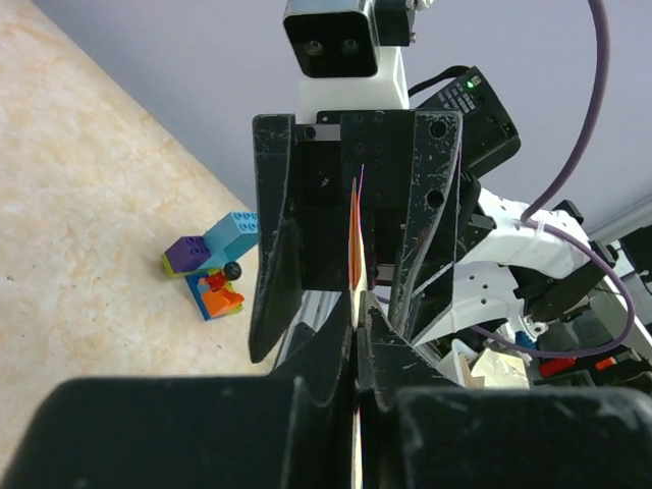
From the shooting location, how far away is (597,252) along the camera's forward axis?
481mm

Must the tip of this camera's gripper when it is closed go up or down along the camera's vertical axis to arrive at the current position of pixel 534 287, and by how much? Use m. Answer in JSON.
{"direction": "down", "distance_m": 0.033}

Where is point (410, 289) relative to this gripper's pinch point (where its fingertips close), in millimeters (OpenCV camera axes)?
(25, 0, 39)

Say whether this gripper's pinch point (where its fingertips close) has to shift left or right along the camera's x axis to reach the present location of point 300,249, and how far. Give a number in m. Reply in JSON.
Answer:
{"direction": "left", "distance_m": 0.024}

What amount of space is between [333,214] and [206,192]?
535 mm

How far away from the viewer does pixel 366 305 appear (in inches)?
5.18

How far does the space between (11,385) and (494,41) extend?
72.1cm

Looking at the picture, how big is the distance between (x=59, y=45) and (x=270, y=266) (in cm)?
65.7

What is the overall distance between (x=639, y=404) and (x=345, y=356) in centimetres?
6.5

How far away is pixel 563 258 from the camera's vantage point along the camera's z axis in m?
0.45

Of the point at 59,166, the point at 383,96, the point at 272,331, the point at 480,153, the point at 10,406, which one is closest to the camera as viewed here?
the point at 272,331

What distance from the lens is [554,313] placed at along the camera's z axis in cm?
51.9

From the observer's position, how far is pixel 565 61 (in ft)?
2.12

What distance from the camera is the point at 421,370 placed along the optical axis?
0.08 metres

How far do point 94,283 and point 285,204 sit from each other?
1.215 ft

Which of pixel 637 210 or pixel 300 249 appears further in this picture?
pixel 637 210

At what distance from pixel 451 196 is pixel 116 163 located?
0.54 meters

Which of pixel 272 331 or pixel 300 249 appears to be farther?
pixel 300 249

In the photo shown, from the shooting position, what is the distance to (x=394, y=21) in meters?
0.20

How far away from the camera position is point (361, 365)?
8.9cm

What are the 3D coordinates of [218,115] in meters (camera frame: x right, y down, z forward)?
(-0.185, -0.223, 0.776)

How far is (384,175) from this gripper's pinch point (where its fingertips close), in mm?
96

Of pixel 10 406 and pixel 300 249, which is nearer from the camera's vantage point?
pixel 300 249

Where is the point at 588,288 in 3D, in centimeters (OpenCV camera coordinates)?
(30.2, 5.1, 48.3)

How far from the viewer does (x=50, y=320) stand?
443mm

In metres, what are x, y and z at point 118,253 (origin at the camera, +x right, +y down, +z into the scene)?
(-0.247, 0.010, 0.543)

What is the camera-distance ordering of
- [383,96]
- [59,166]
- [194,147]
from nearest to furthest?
[383,96], [59,166], [194,147]
